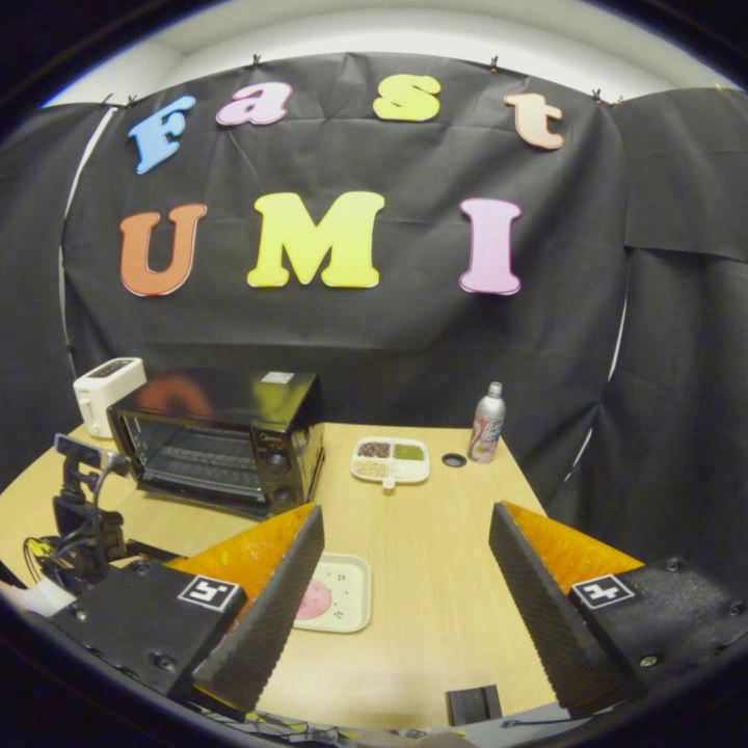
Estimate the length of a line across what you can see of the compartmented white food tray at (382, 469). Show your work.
Physical size ≈ 15.5 cm
Edge pixels: (352, 460), (429, 467)
Size in pixels = √((429 − 352)² + (467 − 460)²) = 77 px
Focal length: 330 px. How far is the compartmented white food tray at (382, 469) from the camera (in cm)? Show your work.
Depth = focal length × physical size ÷ size in pixels = 330 × 15.5 ÷ 77 = 66.4 cm
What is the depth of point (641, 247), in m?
0.66
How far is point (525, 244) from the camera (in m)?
0.73
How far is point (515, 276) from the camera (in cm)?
75.4
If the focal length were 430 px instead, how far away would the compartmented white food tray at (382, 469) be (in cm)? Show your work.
Depth = focal length × physical size ÷ size in pixels = 430 × 15.5 ÷ 77 = 86.6 cm
